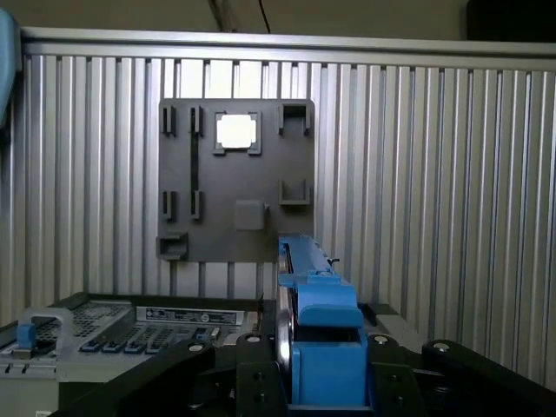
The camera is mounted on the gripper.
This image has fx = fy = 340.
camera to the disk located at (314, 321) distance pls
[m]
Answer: Approximately 0.10 meters.
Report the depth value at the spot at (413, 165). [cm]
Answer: It's roughly 46 centimeters from the lens.
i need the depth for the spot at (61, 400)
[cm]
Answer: 30 centimeters from the camera.
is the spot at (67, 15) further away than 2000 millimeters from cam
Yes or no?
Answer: no
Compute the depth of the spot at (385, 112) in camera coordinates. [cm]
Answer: Roughly 46 centimeters.
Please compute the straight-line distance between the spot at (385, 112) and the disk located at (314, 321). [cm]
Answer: 42 centimeters
